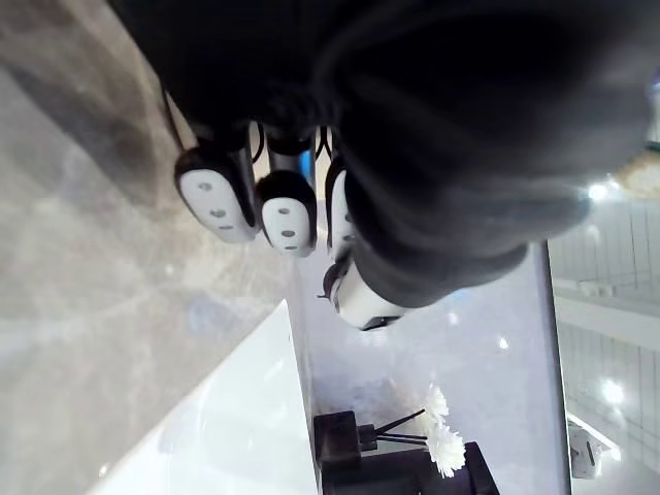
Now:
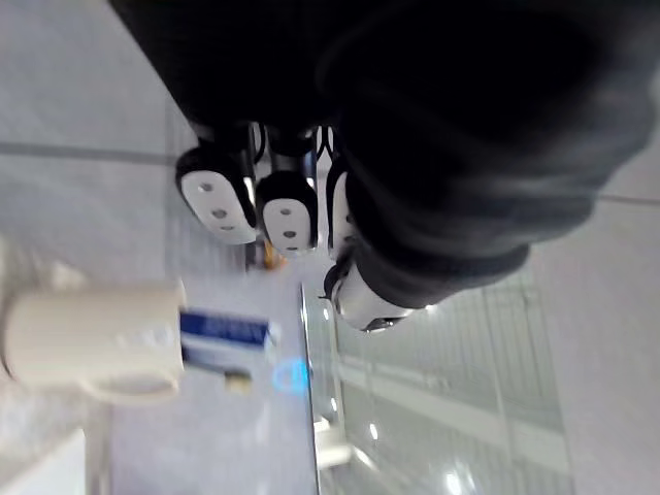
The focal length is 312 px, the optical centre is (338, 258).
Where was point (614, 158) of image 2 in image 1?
on the gripper
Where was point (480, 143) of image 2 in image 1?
on the gripper
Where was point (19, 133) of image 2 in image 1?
out of view
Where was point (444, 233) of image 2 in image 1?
on the gripper
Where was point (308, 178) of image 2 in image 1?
on the gripper
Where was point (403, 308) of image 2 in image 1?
on the gripper
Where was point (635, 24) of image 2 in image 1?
on the gripper
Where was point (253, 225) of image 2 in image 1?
on the gripper
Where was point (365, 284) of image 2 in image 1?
on the gripper
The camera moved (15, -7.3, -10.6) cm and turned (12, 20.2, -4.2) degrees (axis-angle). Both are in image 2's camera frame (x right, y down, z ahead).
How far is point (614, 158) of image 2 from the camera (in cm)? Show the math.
In image 1: it moves with the camera, so can't triangulate
Estimated depth ≈ 5.8 cm
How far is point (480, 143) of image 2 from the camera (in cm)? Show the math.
In image 1: it moves with the camera, so can't triangulate
Estimated depth ≈ 5.4 cm
